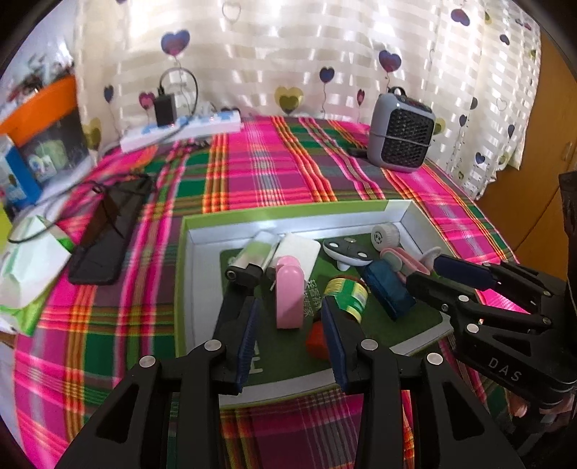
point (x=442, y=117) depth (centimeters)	49.6
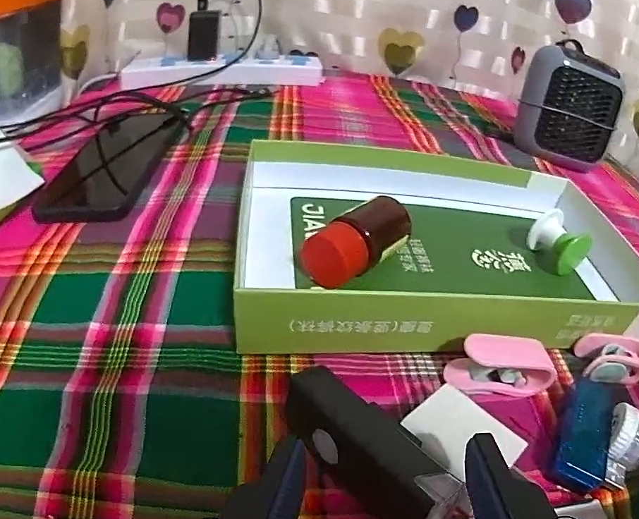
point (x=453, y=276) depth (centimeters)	23.0
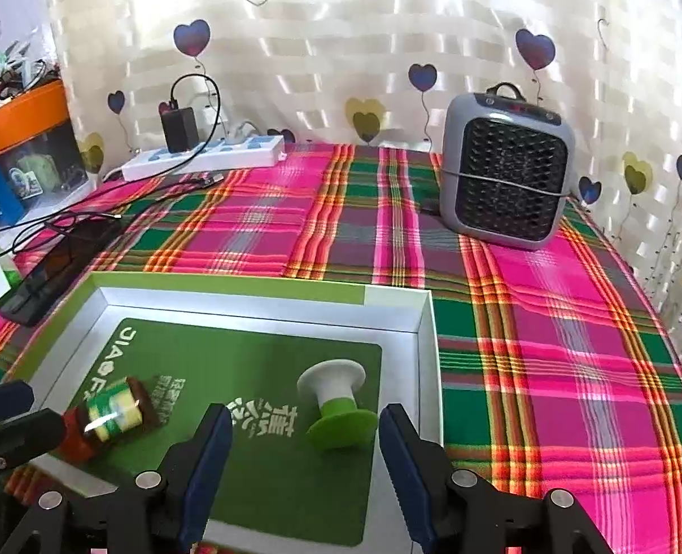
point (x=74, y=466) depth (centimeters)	12.6
